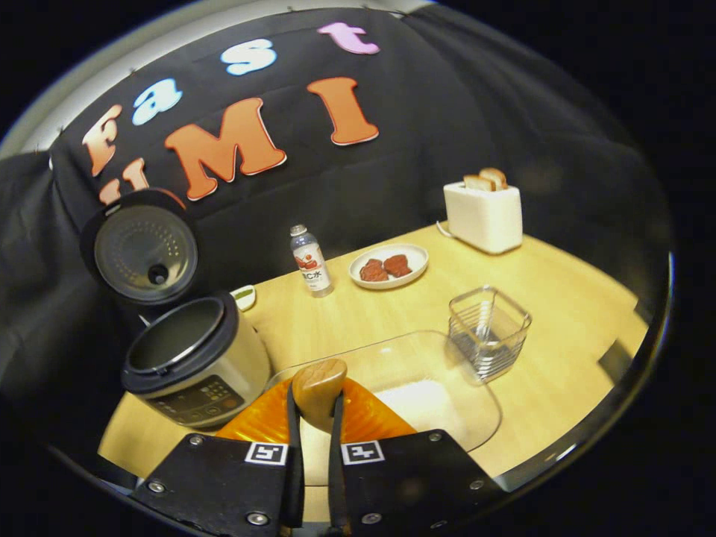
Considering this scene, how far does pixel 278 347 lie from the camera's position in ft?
1.40

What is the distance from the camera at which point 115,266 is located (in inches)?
9.99

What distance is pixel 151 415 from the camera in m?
0.26

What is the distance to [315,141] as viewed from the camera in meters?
0.65

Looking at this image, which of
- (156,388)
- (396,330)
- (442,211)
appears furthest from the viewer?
(442,211)

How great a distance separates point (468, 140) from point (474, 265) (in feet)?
1.95

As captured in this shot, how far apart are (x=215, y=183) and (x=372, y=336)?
686 millimetres

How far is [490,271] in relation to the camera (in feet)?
1.54

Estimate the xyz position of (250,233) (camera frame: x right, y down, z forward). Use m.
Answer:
(-0.351, -0.136, 0.723)

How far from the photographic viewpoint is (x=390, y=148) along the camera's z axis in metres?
0.70

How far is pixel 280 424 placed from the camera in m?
0.08

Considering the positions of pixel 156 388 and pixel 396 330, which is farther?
pixel 396 330

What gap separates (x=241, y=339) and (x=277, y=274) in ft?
1.79

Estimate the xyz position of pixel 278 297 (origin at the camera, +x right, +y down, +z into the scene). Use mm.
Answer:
(-221, 92, 639)

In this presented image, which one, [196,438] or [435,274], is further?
[435,274]

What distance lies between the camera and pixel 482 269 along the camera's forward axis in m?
0.49

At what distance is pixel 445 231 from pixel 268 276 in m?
0.63

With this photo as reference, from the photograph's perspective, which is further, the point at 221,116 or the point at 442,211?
the point at 442,211

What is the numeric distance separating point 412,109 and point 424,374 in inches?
34.28

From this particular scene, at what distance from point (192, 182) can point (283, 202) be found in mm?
324

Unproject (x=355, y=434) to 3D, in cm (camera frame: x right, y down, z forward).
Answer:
(0.3, 7.9, 7.8)

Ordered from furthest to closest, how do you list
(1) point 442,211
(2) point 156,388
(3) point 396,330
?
1. (1) point 442,211
2. (3) point 396,330
3. (2) point 156,388

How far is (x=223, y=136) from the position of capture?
0.55 meters
